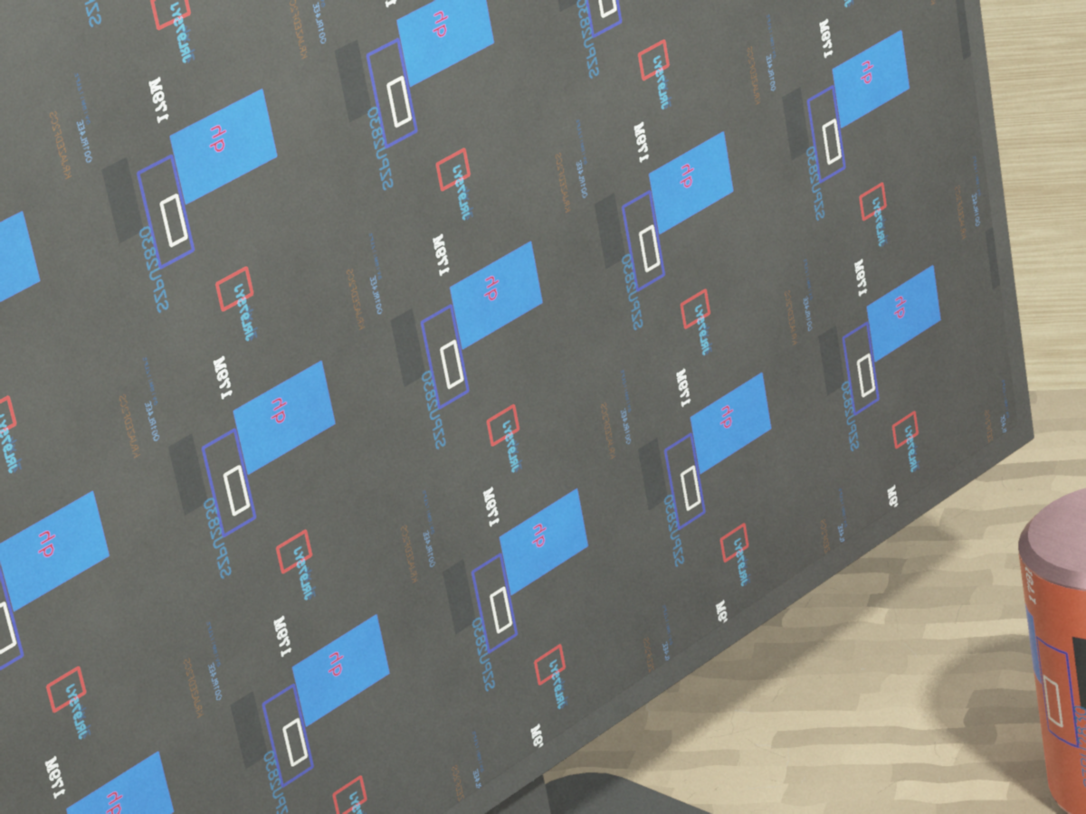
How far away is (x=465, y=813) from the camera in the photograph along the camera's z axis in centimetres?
133.3

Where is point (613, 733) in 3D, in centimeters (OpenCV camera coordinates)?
(2.8, 12.9, 153.1)

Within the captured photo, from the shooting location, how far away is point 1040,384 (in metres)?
3.104

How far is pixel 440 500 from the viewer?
1.290 meters

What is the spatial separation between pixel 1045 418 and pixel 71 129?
0.666 m

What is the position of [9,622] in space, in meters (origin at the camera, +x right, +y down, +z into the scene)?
(-0.161, 0.065, 1.173)

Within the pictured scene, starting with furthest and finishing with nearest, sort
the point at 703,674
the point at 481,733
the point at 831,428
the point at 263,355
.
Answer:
1. the point at 703,674
2. the point at 831,428
3. the point at 481,733
4. the point at 263,355

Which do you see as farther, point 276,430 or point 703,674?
point 703,674

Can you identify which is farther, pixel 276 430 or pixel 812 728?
pixel 812 728

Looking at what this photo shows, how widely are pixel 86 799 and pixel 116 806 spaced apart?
0.013 m

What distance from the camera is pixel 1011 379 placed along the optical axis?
1.492 meters

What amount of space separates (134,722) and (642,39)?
0.289 meters

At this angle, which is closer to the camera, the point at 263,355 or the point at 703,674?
the point at 263,355

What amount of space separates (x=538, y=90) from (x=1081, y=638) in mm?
283

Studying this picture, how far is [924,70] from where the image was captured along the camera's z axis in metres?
1.414

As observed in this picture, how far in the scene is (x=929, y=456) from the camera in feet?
4.813

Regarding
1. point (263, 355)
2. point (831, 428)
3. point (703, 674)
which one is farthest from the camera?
point (703, 674)

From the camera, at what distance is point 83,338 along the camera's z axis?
116.8 cm

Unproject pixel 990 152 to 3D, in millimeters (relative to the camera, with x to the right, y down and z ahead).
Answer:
(167, -95, 1452)

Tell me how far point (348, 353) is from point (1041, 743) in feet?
1.209

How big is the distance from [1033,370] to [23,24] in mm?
2076

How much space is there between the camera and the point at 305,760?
127.3 cm

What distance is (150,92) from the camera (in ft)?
3.822
